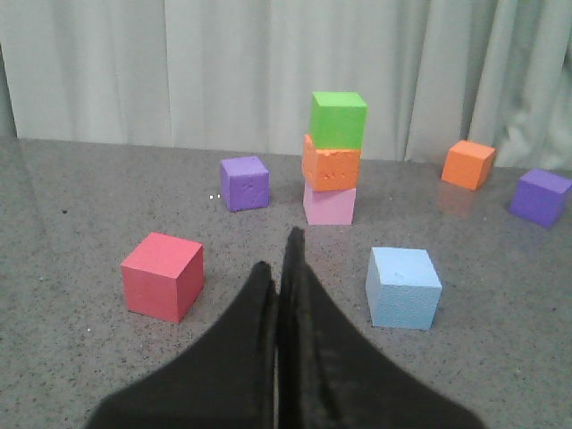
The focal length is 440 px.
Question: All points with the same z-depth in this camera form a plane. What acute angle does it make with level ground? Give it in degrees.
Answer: 59

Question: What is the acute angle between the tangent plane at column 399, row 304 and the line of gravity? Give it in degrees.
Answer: 0

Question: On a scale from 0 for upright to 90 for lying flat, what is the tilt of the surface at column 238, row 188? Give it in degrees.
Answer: 1

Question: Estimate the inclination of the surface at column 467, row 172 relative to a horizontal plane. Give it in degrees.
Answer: 89

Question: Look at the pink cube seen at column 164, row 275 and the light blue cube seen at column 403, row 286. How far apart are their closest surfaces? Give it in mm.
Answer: 179

